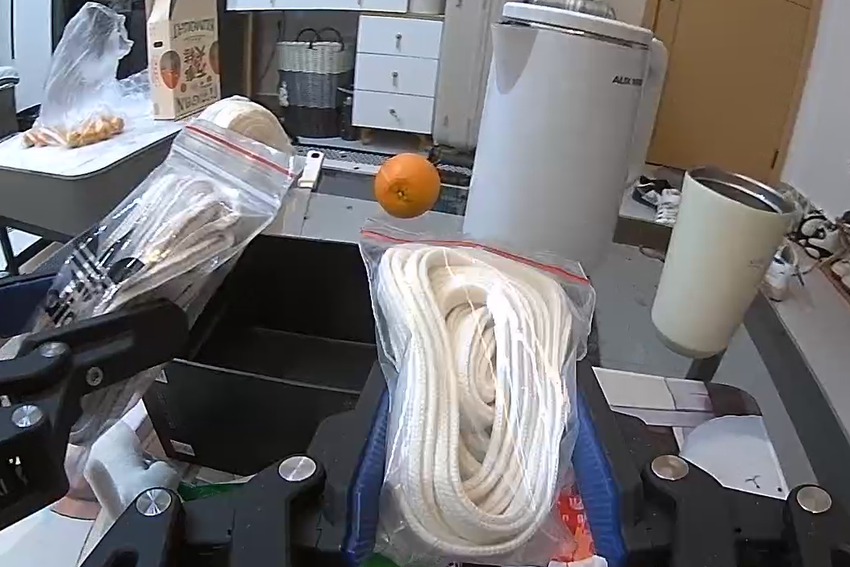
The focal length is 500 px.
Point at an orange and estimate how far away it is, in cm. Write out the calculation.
Location: (406, 188)
Edge pixels: (384, 209), (430, 163)
Apparent size = √((430 - 384)² + (209 - 163)²) = 65 px
Physical size ≈ 6.4 cm
Depth = focal length × physical size / apparent size = 500 × 6.4 / 65 = 49.2 cm
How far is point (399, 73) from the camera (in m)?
1.89
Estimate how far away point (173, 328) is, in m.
0.12
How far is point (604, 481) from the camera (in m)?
0.08
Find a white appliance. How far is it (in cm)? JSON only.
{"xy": [572, 93], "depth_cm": 36.0}
